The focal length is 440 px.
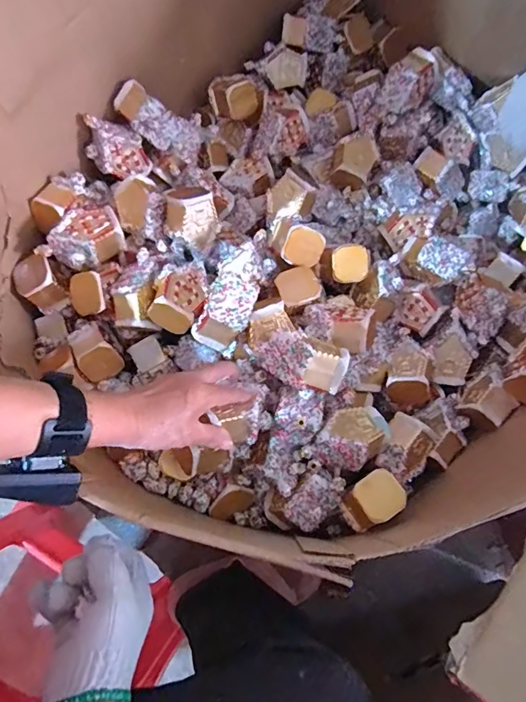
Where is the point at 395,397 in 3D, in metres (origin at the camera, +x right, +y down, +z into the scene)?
(0.177, 0.062, 0.590)

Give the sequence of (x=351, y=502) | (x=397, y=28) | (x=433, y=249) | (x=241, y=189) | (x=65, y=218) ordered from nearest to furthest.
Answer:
(x=351, y=502)
(x=65, y=218)
(x=433, y=249)
(x=241, y=189)
(x=397, y=28)

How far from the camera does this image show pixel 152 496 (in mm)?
506

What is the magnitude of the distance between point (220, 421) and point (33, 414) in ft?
0.60

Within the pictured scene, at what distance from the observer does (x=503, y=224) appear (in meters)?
0.75

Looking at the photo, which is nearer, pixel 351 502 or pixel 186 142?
pixel 351 502

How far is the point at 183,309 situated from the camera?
0.52 m

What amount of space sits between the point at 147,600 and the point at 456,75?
2.759 ft

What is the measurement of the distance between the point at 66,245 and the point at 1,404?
0.30 m

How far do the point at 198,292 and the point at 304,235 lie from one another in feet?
0.48

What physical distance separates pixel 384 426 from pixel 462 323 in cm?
20.8

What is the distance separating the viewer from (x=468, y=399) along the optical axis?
593 millimetres

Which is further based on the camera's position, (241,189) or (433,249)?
(241,189)

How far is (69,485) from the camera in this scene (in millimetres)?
359

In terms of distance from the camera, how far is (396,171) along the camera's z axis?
0.67 m

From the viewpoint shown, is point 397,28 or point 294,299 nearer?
point 294,299

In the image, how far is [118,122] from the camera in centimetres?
61.1

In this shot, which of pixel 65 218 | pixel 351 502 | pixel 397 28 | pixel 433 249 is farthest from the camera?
pixel 397 28

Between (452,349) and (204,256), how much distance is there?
0.36 m

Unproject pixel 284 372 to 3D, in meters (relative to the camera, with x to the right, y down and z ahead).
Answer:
(0.022, 0.022, 0.472)

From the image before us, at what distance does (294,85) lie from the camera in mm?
767

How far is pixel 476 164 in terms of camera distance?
2.380 feet

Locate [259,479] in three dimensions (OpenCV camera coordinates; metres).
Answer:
(-0.004, 0.150, 0.514)
